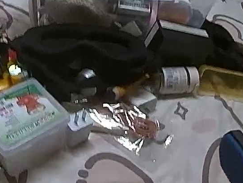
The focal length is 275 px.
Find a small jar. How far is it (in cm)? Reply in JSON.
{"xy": [176, 79], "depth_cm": 45.9}
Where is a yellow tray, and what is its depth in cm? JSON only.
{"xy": [225, 88], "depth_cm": 50.8}
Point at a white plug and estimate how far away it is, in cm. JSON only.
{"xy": [78, 126], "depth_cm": 35.0}
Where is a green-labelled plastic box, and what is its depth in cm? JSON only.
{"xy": [20, 120], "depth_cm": 31.3}
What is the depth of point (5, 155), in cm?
28.1
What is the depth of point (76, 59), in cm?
40.8
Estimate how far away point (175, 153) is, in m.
0.384
